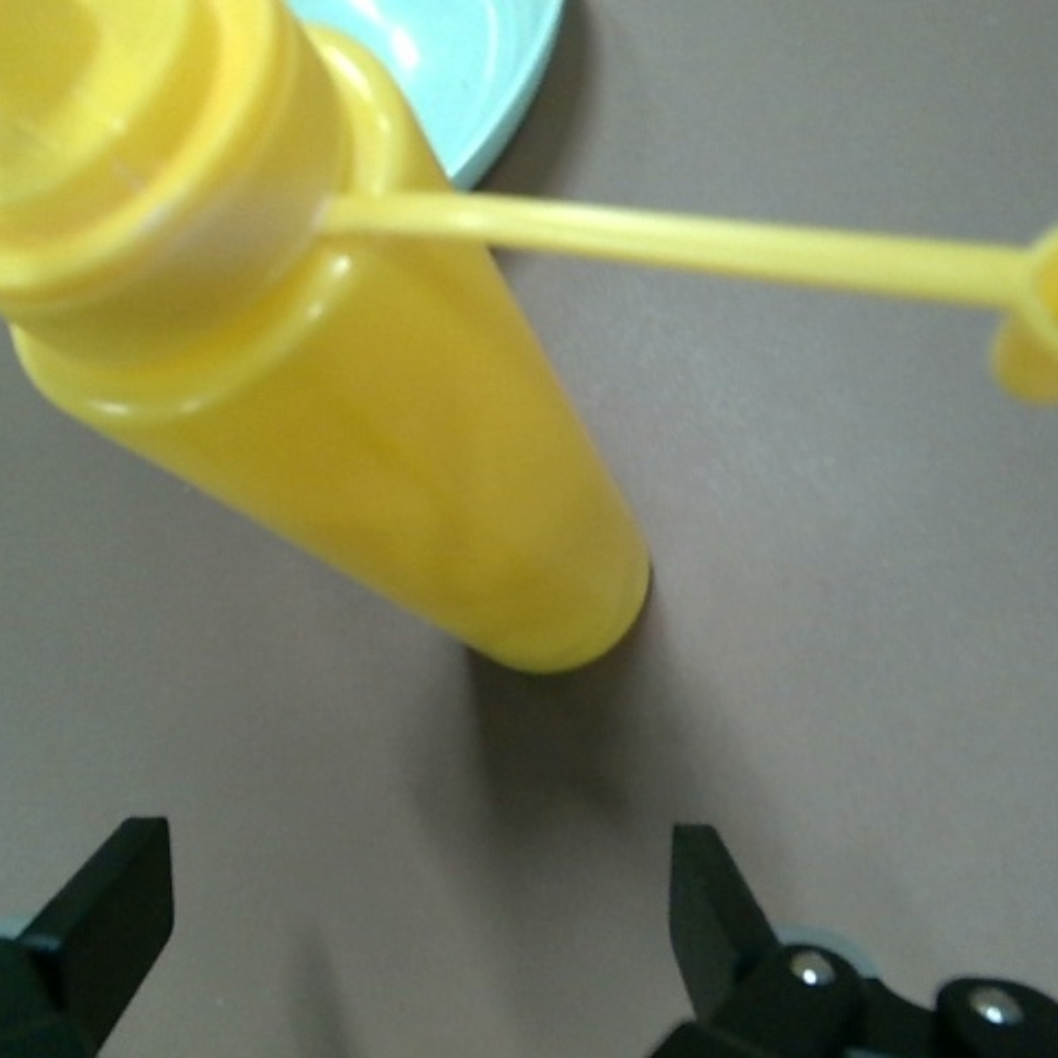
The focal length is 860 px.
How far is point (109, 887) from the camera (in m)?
0.125
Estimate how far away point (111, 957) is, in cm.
12.6
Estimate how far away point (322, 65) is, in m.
0.074
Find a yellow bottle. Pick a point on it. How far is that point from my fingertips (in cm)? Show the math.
Where the fingertips would meet: pixel (429, 843), depth ~ 16.4 cm
Yellow bottle: pixel (135, 166), depth ~ 6.4 cm
Ahead = object depth - fingertip depth = 6.4 - 16.4 = -10.0 cm
Right of the fingertips ~ -1.6 cm
Down from the fingertips ~ -8.8 cm
Straight-line distance = sqrt(ahead**2 + right**2 + down**2) = sqrt((-10.0)**2 + (-1.6)**2 + (-8.8)**2) = 13.4 cm
